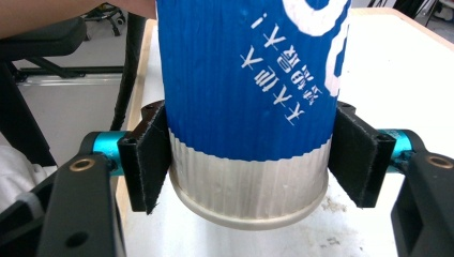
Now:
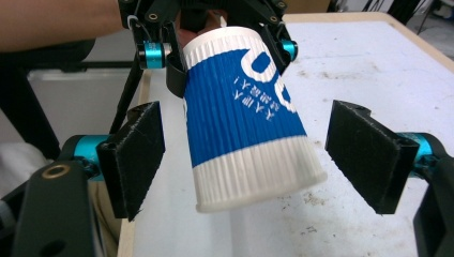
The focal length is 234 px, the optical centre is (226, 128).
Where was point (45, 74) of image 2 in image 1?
[43, 80]
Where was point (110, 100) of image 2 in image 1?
[109, 105]
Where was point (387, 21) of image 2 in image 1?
[397, 15]
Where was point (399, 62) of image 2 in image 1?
[415, 55]
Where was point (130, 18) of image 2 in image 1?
moved
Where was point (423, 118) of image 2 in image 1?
[449, 113]
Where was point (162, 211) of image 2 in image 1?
[156, 221]
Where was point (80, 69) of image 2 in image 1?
[79, 74]
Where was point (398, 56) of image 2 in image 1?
[413, 49]
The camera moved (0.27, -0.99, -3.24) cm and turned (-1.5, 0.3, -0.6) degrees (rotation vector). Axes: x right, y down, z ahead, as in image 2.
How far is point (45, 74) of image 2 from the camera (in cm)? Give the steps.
Same point in image 1: (43, 80)
Lens distortion: small
Without the rotation = (43, 80) rotated by (1.5, -0.3, 0.6) degrees = (40, 71)
Disparity in x = 40 - 45 = -5 px, too small to triangulate
Estimated depth: about 139.9 cm
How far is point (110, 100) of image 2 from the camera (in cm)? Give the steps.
Same point in image 1: (109, 105)
Lens distortion: small
Without the rotation = (109, 105) rotated by (1.5, -0.3, 0.6) degrees = (107, 97)
Disparity in x = 107 - 110 = -3 px, too small to triangulate
Estimated depth: about 127.6 cm
